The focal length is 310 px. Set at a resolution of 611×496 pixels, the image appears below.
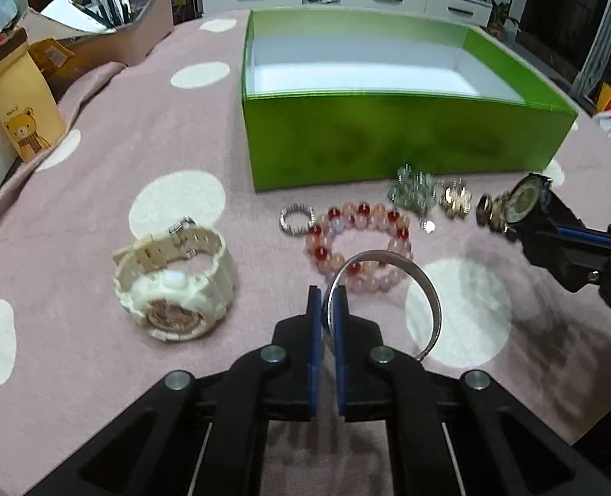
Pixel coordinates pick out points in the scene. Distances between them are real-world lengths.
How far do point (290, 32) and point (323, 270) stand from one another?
26.9 cm

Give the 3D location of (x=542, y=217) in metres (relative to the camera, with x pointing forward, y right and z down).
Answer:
(0.114, 0.112, -0.011)

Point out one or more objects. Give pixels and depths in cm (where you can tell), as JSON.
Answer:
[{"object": "silver bangle", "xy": [425, 287]}, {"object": "bear bag", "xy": [25, 113]}, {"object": "cream watch", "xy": [174, 283], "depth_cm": 12.4}, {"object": "pink-red bead bracelet", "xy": [359, 244]}, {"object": "small silver ring", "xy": [297, 221]}, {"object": "open green box", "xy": [400, 139], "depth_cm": 18.0}]

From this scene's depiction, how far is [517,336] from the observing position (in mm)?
148

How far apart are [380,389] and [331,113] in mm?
140

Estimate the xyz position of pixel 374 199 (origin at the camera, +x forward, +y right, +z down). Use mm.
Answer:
(204, 47, -33)

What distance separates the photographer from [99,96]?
0.944 feet

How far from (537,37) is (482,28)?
0.753m

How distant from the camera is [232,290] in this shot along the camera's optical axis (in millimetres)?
154

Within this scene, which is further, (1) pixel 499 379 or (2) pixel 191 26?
(2) pixel 191 26

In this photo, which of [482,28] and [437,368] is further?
[482,28]

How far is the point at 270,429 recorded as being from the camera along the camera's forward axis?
5.01 inches

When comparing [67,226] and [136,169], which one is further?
[136,169]

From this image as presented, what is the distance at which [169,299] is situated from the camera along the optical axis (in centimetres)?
12.2

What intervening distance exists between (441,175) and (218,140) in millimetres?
182

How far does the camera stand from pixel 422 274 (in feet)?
0.472

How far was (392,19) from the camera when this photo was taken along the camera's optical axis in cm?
26.9

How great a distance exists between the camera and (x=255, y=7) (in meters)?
1.367
